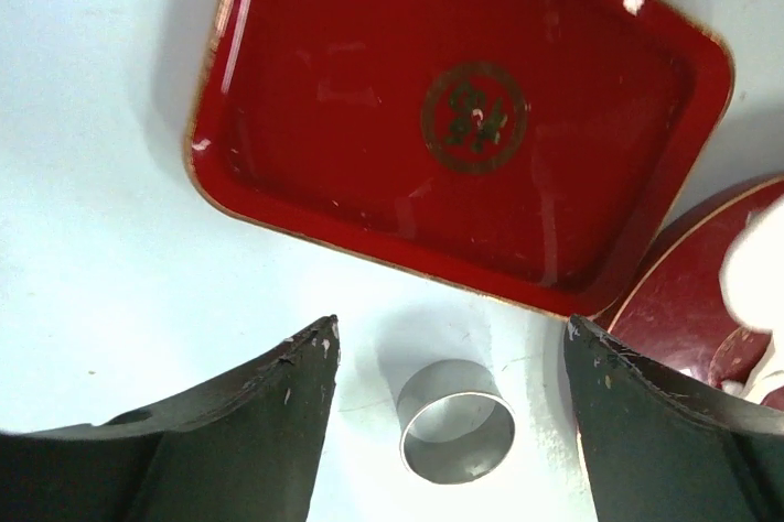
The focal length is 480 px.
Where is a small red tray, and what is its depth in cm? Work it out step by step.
Position in the image: (457, 137)
Opposite edges: (212, 44), (684, 179)
Size in the image = √((684 − 212)² + (179 − 44)²) = 491 px
Physical size ≈ 25.0 cm
Distance = focal length × physical size ÷ size in the image = 480 × 25.0 ÷ 491 = 24.4 cm
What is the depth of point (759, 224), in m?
0.30
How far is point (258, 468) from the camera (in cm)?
8.7
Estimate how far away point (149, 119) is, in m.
0.21
